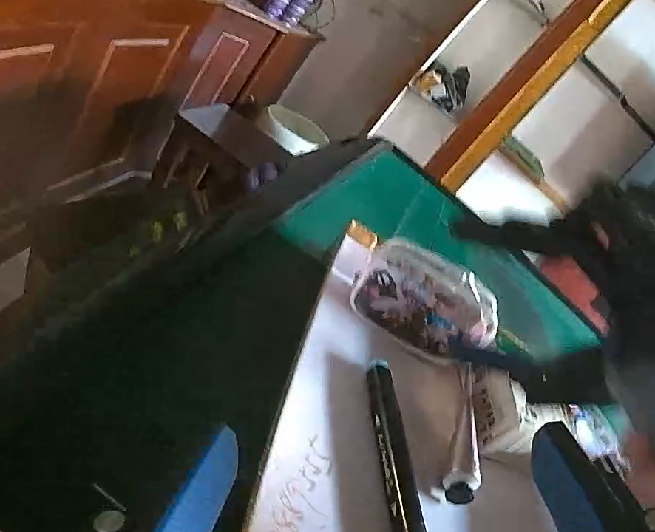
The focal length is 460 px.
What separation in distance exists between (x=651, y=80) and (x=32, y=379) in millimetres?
1923

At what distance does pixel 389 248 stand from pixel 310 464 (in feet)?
0.514

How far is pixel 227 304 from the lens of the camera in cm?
26.1

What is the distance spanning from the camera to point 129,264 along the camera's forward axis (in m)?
0.233

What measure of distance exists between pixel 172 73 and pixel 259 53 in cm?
28.7

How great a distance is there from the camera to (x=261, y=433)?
204 millimetres

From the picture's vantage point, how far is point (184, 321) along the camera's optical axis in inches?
9.13

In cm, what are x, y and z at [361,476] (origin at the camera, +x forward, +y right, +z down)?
(21.5, 1.6, 10.7)

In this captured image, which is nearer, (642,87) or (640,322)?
(640,322)

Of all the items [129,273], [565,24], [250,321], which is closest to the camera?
[129,273]

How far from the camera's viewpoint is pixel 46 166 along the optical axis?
0.959 m

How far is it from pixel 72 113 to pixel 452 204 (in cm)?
88.7

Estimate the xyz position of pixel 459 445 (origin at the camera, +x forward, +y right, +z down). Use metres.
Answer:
(0.257, 0.080, 0.111)

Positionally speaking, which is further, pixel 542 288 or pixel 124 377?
pixel 542 288

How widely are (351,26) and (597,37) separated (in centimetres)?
92.9

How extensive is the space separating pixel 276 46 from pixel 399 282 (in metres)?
1.280

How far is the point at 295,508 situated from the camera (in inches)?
7.10

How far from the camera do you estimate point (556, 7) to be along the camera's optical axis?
4.266ft

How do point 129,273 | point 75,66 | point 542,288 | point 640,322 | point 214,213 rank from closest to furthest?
point 640,322, point 129,273, point 214,213, point 542,288, point 75,66

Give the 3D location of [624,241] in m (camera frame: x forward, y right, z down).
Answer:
(0.164, 0.125, -0.013)

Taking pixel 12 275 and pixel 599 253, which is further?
pixel 12 275

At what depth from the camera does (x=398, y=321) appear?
32.2cm

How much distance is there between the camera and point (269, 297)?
0.286 metres
